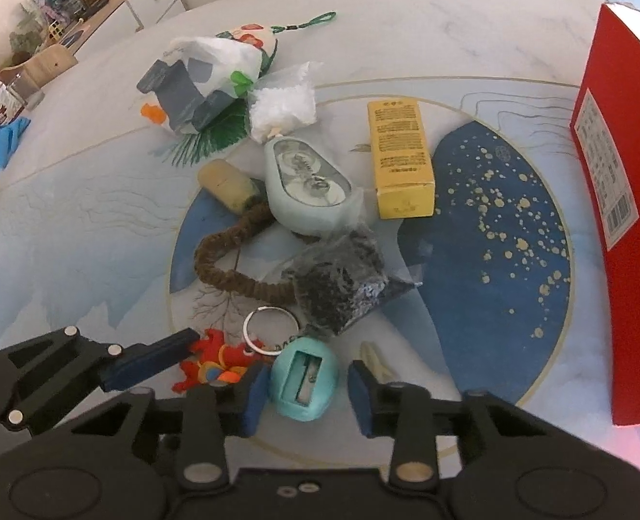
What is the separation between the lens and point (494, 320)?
165 millimetres

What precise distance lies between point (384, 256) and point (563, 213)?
117mm

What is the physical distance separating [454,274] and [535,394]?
76mm

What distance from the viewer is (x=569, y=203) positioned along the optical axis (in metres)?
0.183

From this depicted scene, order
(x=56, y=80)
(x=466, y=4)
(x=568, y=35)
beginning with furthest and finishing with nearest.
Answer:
(x=56, y=80), (x=466, y=4), (x=568, y=35)

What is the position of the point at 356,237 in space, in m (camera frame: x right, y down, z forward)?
(0.017, -0.011, 0.170)

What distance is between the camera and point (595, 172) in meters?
0.172

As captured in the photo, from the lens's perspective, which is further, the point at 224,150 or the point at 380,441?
the point at 224,150

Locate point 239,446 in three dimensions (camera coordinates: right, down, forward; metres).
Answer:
(-0.041, 0.095, 0.163)

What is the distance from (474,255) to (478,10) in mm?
310

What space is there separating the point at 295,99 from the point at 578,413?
264 millimetres

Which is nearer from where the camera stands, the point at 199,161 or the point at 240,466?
the point at 240,466

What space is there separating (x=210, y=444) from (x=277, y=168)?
16.6 cm

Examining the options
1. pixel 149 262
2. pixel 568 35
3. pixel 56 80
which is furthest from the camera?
pixel 56 80

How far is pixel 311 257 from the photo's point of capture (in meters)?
0.167

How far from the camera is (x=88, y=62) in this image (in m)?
0.494

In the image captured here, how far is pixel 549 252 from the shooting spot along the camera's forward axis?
173 mm

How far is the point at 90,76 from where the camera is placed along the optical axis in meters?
0.445

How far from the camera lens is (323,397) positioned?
0.133 meters

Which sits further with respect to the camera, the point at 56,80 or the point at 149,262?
the point at 56,80

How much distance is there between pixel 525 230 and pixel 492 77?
5.86 inches

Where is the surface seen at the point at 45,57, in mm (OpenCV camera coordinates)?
(-567, -442, 496)

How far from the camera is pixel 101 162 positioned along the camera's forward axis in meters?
0.306
